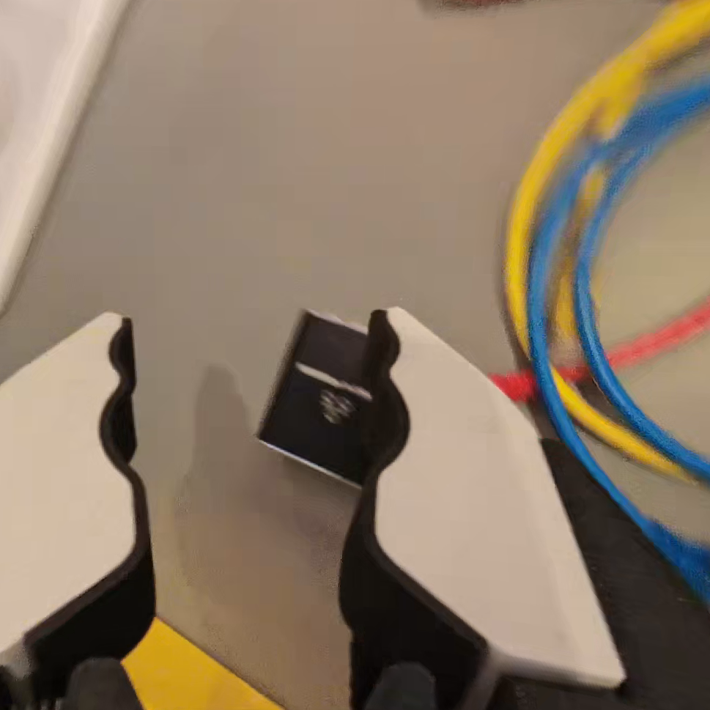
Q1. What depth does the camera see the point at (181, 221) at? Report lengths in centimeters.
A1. 26.5 cm.

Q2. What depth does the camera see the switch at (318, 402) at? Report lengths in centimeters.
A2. 22.7 cm.

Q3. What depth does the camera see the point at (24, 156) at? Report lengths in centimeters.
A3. 28.0 cm.

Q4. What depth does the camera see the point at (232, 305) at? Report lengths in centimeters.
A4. 25.9 cm.

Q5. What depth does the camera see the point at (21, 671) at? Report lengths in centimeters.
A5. 5.7 cm.

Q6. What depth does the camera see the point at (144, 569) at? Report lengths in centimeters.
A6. 6.9 cm.

